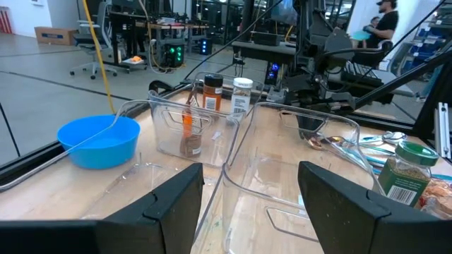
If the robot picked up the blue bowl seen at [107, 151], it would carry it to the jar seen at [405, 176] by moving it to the right in the frame.
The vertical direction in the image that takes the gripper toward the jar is down.
